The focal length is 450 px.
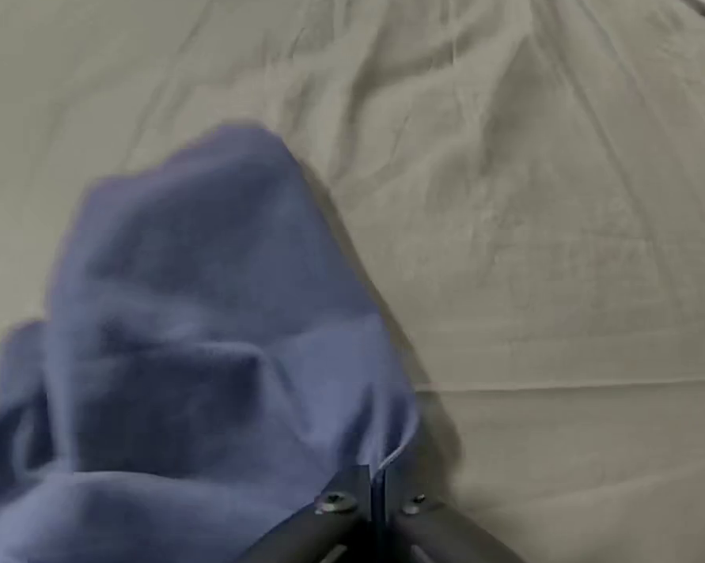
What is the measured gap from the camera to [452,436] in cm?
13.0

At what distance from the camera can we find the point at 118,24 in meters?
0.258

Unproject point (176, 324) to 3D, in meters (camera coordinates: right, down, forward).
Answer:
(-0.056, 0.014, 0.135)

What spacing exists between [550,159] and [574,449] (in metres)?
0.125

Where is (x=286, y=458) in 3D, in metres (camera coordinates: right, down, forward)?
(-0.019, 0.050, 0.121)

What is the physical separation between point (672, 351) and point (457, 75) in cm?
16.6

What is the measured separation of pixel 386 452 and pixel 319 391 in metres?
0.027

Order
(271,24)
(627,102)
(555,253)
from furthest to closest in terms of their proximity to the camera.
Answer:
(271,24) > (627,102) > (555,253)

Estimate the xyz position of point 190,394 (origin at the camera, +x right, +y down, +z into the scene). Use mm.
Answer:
(-49, 34, 127)

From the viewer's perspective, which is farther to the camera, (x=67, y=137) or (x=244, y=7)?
(x=244, y=7)

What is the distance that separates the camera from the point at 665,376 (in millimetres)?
134

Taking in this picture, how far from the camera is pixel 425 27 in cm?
23.8

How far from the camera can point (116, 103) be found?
0.693 ft

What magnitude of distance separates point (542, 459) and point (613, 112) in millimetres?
183

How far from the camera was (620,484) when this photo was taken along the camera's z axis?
0.118 metres

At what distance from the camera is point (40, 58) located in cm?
24.8

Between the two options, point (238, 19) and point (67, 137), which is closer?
point (67, 137)

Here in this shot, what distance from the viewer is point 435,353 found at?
14.3cm

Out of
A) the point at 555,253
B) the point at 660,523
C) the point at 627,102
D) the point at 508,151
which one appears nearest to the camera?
the point at 660,523

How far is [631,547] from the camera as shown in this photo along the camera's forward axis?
10.7 cm

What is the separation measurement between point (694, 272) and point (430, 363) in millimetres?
124

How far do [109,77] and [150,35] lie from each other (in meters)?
0.045

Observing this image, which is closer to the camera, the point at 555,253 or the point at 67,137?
the point at 555,253
